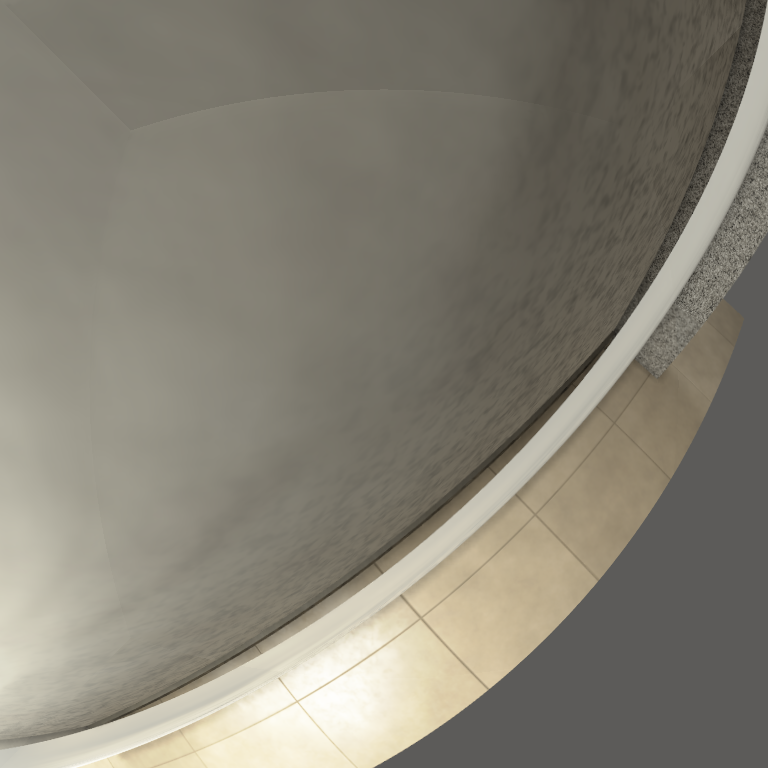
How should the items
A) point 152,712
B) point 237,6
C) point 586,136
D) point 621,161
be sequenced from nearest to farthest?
point 152,712 < point 237,6 < point 586,136 < point 621,161

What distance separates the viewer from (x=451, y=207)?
0.914 feet

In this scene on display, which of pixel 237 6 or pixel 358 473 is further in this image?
pixel 358 473

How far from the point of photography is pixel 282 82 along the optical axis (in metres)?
0.133

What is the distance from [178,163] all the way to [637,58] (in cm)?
52.8

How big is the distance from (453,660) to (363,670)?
333 millimetres

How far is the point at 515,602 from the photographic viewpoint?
1188 millimetres

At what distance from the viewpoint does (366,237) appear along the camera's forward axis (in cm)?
24.6

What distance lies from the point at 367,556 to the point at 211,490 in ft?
3.383

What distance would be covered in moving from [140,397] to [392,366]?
0.255 meters

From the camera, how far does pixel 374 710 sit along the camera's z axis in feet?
3.321

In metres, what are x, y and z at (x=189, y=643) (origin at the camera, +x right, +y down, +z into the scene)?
(-0.473, 0.631, 0.672)

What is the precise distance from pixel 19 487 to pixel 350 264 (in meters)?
0.290

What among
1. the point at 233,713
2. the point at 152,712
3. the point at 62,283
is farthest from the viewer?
the point at 233,713

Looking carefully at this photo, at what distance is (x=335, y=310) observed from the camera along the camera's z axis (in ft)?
0.914

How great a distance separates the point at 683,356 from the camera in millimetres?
1657

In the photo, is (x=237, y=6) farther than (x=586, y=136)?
No

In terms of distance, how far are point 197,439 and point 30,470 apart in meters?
0.136

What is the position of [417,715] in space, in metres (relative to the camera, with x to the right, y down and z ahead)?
(0.123, 1.214, 0.991)

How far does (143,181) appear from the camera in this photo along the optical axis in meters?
0.127

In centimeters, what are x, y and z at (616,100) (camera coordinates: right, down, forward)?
(28.6, -34.8, 30.4)

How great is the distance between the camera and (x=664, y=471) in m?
1.362
